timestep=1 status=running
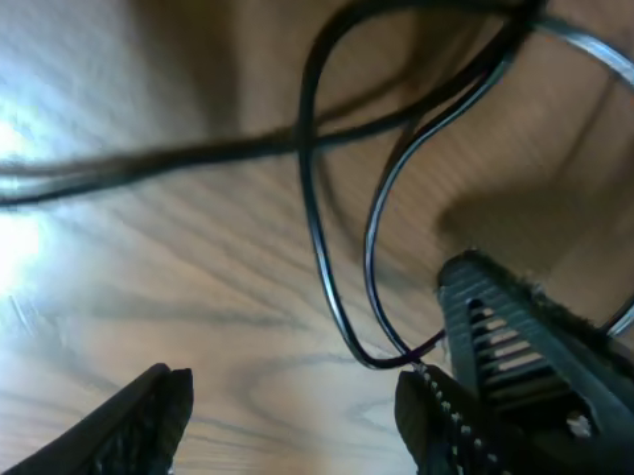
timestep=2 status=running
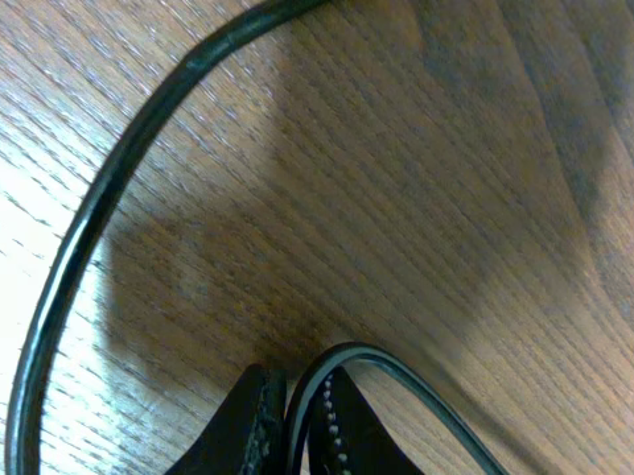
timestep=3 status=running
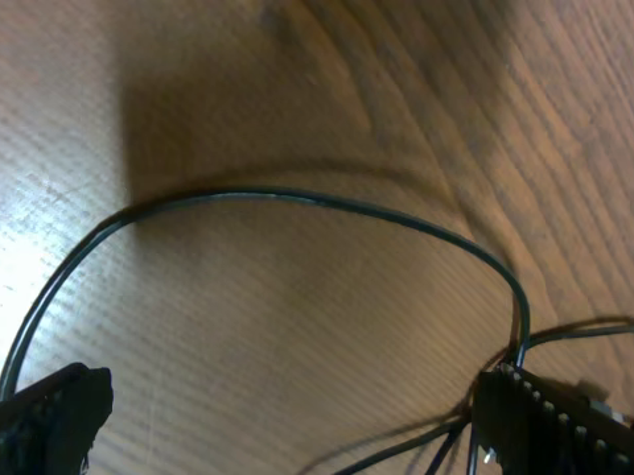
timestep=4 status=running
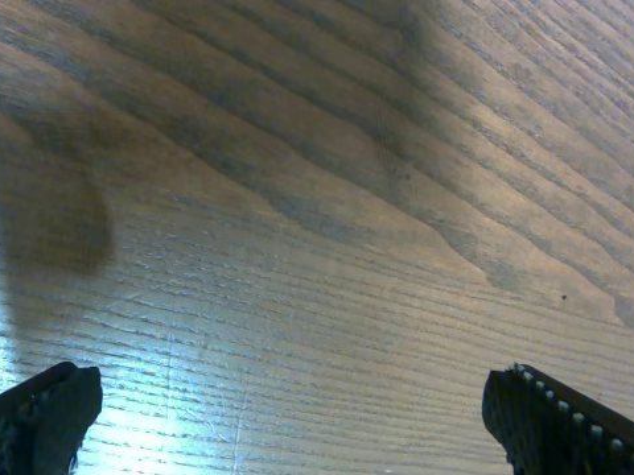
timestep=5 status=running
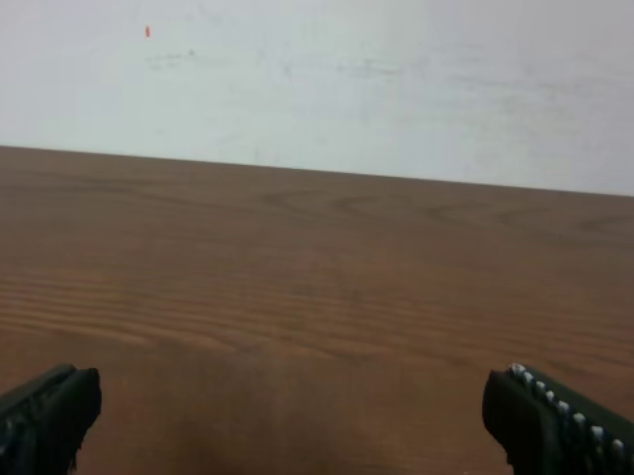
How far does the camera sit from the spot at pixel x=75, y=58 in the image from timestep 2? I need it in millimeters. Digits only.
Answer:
72
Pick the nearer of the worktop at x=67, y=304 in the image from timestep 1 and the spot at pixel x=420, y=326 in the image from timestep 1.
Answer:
worktop at x=67, y=304 in the image from timestep 1
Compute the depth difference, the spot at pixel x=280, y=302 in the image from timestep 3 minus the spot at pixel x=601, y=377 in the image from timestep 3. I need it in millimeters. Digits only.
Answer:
-88
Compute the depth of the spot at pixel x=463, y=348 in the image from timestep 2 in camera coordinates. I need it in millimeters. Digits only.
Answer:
109
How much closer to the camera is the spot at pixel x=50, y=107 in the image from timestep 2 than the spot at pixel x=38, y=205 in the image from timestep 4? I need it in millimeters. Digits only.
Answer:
37
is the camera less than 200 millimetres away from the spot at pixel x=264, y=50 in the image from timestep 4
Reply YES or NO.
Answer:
YES
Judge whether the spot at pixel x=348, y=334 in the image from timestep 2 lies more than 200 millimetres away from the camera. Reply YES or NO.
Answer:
NO
